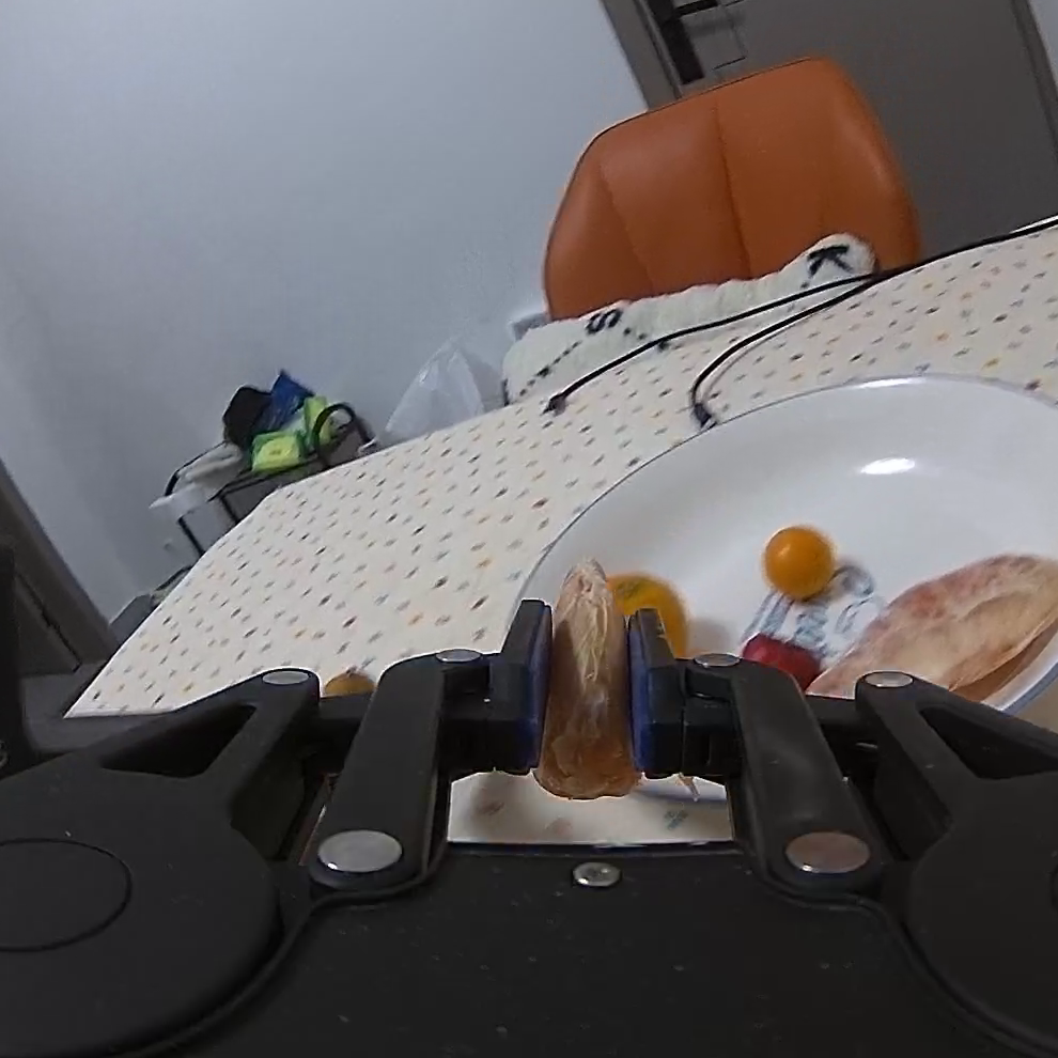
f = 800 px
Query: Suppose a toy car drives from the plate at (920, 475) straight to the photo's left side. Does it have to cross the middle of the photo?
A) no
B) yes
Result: B) yes
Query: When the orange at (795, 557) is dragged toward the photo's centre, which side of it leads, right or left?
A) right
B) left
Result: B) left
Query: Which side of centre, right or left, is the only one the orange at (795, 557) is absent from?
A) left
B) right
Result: A) left
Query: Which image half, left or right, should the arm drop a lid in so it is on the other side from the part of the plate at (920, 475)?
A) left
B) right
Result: A) left
